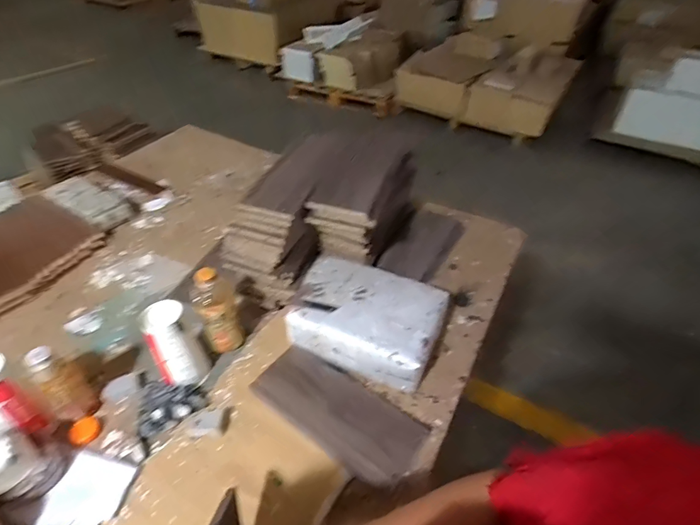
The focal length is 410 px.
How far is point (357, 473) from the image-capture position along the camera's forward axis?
62.2cm

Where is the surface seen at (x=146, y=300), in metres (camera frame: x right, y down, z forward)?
(-0.466, 0.087, 0.934)

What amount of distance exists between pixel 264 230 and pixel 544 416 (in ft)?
5.185

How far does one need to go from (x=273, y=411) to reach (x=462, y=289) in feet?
1.847

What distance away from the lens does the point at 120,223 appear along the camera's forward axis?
3.562 feet

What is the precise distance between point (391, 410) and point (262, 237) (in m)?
0.390

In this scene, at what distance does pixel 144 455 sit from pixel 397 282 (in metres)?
0.535

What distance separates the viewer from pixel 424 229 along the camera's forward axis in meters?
1.039

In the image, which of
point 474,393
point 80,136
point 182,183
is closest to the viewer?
point 182,183

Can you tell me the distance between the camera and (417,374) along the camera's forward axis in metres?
0.706

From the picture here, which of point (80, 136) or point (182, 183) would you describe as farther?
point (80, 136)

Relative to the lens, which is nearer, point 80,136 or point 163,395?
point 163,395

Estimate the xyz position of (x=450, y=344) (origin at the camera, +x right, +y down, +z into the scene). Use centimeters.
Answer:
(20.6, 16.7, 83.6)

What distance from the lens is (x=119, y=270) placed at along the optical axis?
99.2 cm

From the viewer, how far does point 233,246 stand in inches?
31.57

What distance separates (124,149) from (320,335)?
2.132m

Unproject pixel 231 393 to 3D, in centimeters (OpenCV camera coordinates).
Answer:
(-21.7, 24.1, 75.1)

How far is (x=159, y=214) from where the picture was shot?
115.9cm

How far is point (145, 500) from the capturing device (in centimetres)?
63.0

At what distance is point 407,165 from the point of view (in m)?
0.967

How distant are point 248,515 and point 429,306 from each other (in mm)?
454

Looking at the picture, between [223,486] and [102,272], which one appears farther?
[102,272]

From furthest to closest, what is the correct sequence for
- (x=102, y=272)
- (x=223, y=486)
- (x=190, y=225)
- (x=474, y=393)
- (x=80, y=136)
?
(x=80, y=136), (x=474, y=393), (x=190, y=225), (x=102, y=272), (x=223, y=486)
